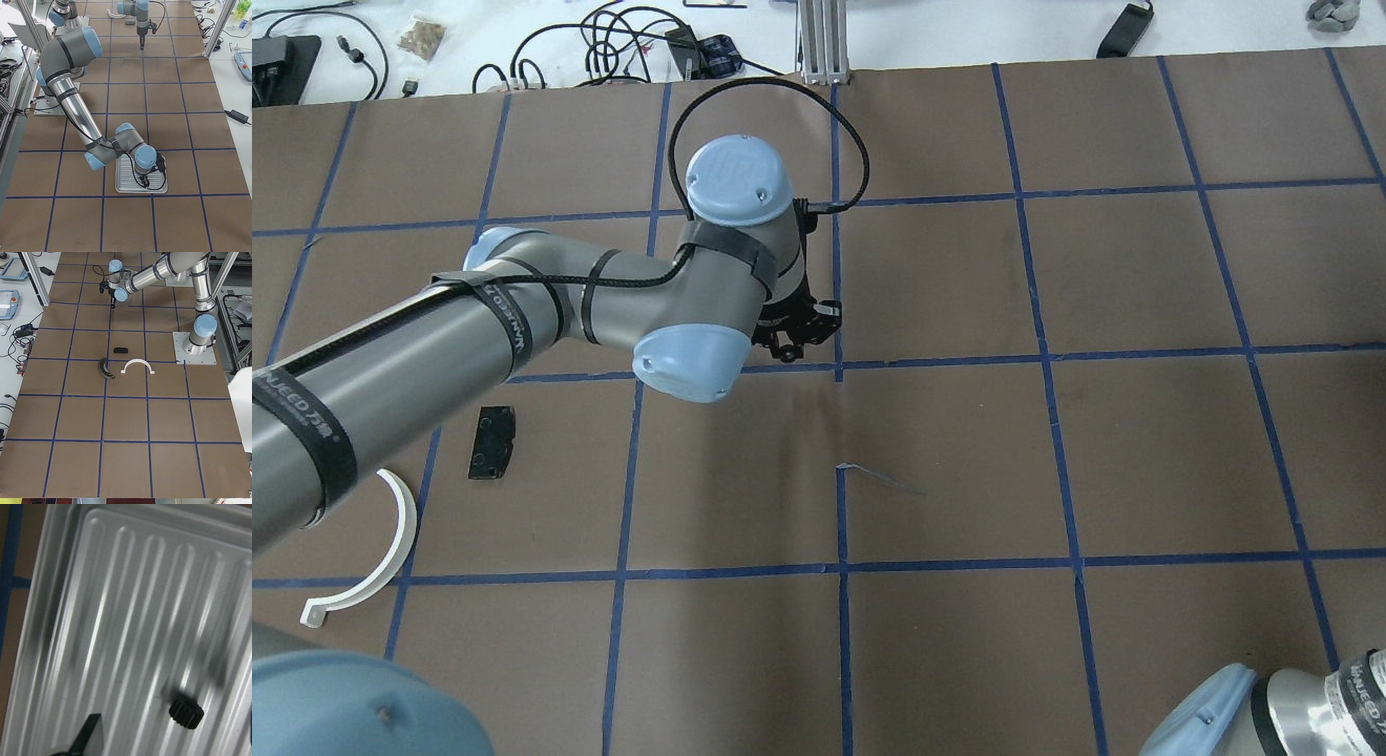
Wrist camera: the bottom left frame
1. what in-plane offset gets the end effector aligned with the ribbed metal tray at [118, 609] in the wrist cam view
Give it in metres. A rough figure will do.
Shift 0.04m to the left and 0.07m up.
2. depth from camera for the ribbed metal tray at [118, 609]
Give it in metres. A rough figure will do.
I'd estimate 0.17m.
